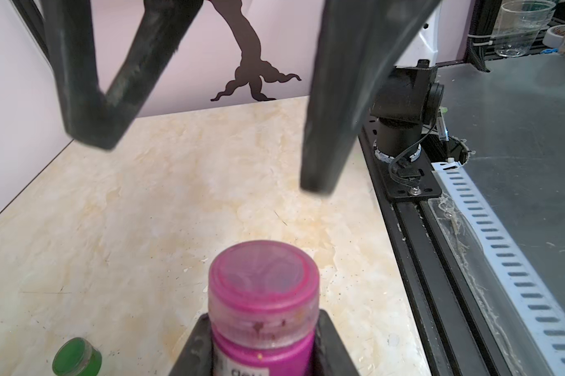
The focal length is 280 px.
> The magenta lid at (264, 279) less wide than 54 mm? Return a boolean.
True
